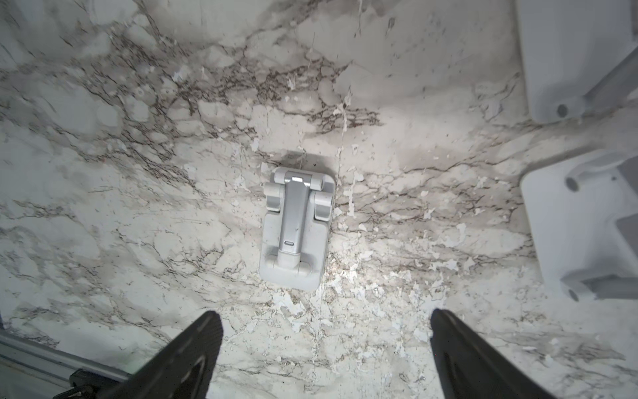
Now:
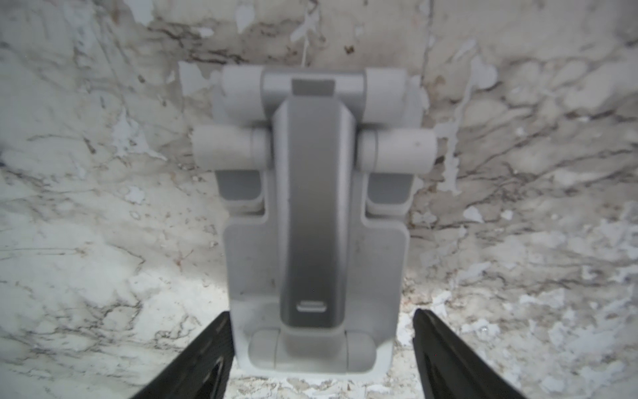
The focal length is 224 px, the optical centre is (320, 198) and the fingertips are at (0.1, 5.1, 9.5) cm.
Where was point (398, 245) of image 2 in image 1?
[323, 231]
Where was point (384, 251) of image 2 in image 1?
[318, 233]
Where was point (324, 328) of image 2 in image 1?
[291, 251]
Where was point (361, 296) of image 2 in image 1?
[309, 249]
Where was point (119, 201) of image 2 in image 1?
[229, 204]
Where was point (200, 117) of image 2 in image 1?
[264, 179]
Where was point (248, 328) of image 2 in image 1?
[266, 254]
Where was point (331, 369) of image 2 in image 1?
[294, 274]
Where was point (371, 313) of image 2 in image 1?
[312, 257]
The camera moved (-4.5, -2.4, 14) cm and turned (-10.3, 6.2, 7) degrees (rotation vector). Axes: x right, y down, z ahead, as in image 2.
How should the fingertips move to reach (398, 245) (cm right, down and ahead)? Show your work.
In image 1: (323, 231)
Lens distortion: small
Without the rotation = (323, 231) rotated by (10.3, -6.2, -7) degrees = (300, 191)
Parallax in x = 300 − 398 = -98 px
Pixels from centre = 300 − 320 = -20 px
Depth = (focal length × move right − pixels from centre × move ahead) ÷ parallax = (224 × (-4.5) − (-20) × 14) ÷ (-98) = (-1008 − (-280)) ÷ (-98) = -728 ÷ (-98) = 7.4 cm
Right of the camera = (x − centre x) × depth ÷ focal length = (398 − 320) × 7.4 ÷ 224 = 2.6 cm
Down from the camera = (y − centre y) × depth ÷ focal length = (245 − 198) × 7.4 ÷ 224 = 1.6 cm
Offset = (right, down, depth) − fingertips = (2.6, 1.6, 7.4) − (0.1, 5.1, 9.5) = (2.5, -3.5, -2.1) cm
Between the fingers? no
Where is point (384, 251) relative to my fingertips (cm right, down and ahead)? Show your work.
In image 1: (318, 233)
Lens distortion: small
Without the rotation = (318, 233) rotated by (10.3, -6.2, -7) degrees = (296, 194)
Parallax in x = 296 − 384 = -88 px
Pixels from centre = 296 − 320 = -24 px
Depth = (focal length × move right − pixels from centre × move ahead) ÷ parallax = (224 × (-4.5) − (-24) × 14) ÷ (-88) = (-1008 − (-336)) ÷ (-88) = -672 ÷ (-88) = 7.6 cm
Right of the camera = (x − centre x) × depth ÷ focal length = (384 − 320) × 7.6 ÷ 224 = 2.2 cm
Down from the camera = (y − centre y) × depth ÷ focal length = (251 − 198) × 7.6 ÷ 224 = 1.8 cm
Offset = (right, down, depth) − fingertips = (2.2, 1.8, 7.6) − (0.1, 5.1, 9.5) = (2.1, -3.3, -1.9) cm
Between the fingers? no
